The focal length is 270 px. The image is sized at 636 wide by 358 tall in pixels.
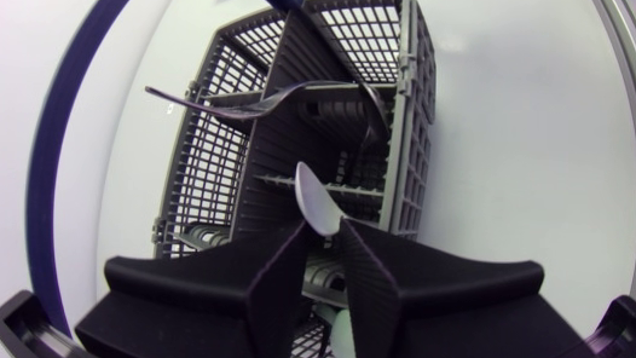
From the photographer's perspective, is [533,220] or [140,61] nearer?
[533,220]

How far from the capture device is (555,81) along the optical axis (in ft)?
0.525

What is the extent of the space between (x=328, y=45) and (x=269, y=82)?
0.060 metres

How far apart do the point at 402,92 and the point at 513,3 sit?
219mm

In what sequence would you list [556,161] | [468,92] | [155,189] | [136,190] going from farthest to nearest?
[136,190]
[155,189]
[468,92]
[556,161]

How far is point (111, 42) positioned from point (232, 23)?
58.4 cm

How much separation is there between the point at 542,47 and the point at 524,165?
0.119 metres

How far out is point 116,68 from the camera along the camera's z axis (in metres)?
0.506

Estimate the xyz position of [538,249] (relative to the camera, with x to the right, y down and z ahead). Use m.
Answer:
(0.165, 0.058, 0.153)

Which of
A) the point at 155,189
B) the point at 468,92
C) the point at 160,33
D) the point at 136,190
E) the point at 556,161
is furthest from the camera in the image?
the point at 160,33

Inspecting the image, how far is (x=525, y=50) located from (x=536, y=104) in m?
0.056

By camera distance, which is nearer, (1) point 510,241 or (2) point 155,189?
(1) point 510,241

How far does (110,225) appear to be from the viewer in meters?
0.453

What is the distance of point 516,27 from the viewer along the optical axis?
0.594 ft

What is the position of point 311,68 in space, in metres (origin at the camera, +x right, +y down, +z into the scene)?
(-0.005, -0.074, 0.174)

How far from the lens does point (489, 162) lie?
0.184 meters

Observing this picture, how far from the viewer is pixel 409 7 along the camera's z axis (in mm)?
121

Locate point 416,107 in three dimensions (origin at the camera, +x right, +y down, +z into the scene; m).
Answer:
(0.052, -0.037, 0.133)

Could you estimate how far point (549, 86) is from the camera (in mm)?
163

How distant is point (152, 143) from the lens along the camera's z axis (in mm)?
411

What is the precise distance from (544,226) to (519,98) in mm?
107

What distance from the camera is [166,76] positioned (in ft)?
1.453
